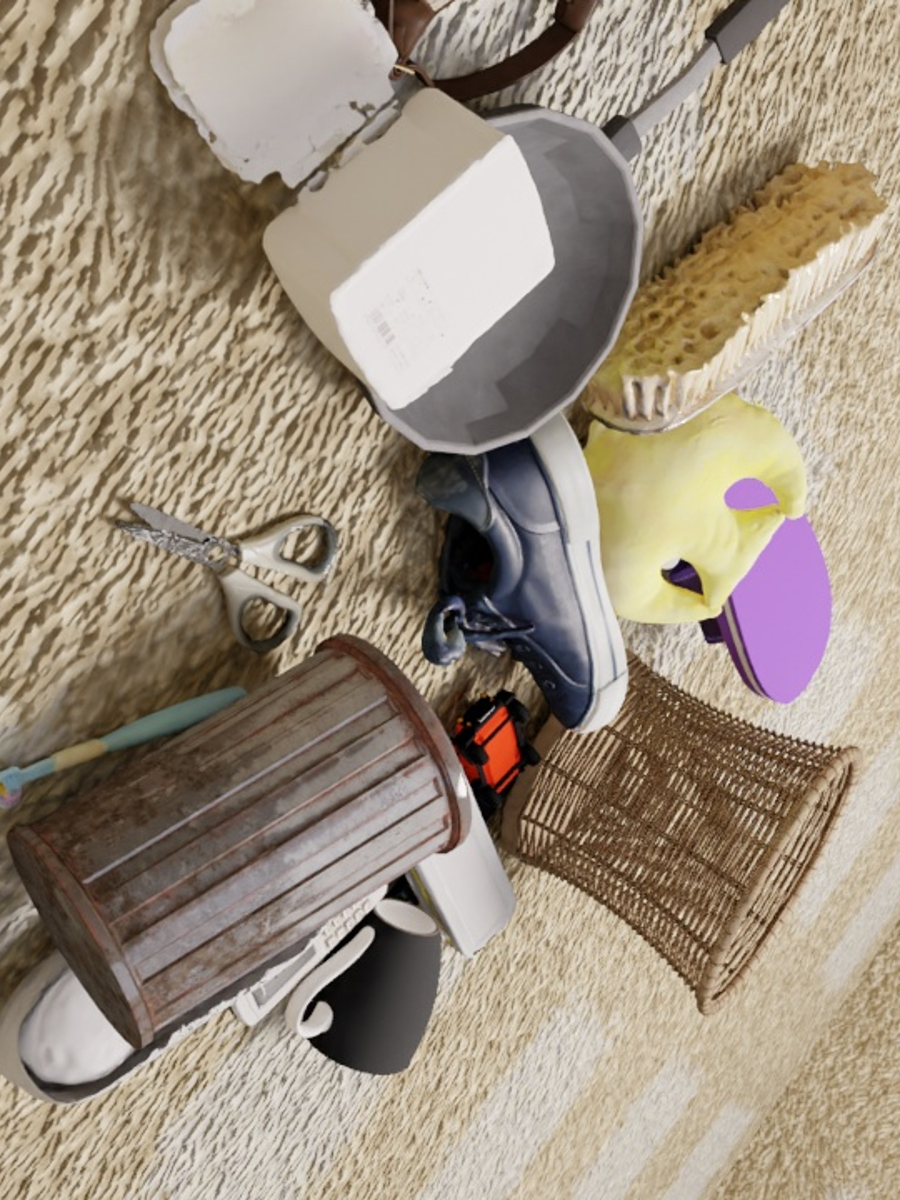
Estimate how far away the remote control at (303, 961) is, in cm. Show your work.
Opposite edges: (232, 1014), (388, 888)
True span across the line of sight: about 13.2 cm
Apparent span = sqrt((388 - 232)^2 + (1014 - 888)^2) = 201 px
Focal length: about 1530 px
Depth = focal length * true span / apparent span = 1530 * 13.2 / 201 = 100.5 cm
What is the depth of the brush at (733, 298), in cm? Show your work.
Opposite edges: (595, 418), (872, 175)
True span across the line of sight: about 23.4 cm
Apparent span = sqrt((872 - 595)^2 + (418 - 175)^2) = 368 px
Depth = focal length * true span / apparent span = 1530 * 23.4 / 368 = 97.3 cm
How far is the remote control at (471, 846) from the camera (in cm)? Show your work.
Opposite edges: (458, 778), (459, 900)
True span across the line of sight: about 8.9 cm
Apparent span = sqrt((459 - 458)^2 + (900 - 778)^2) = 122 px
Depth = focal length * true span / apparent span = 1530 * 8.9 / 122 = 111.6 cm
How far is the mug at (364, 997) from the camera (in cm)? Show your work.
Opposite edges: (433, 918), (328, 1058)
True span across the line of sight: about 12.0 cm
Apparent span = sqrt((433 - 328)^2 + (1058 - 918)^2) = 175 px
Depth = focal length * true span / apparent span = 1530 * 12.0 / 175 = 104.9 cm
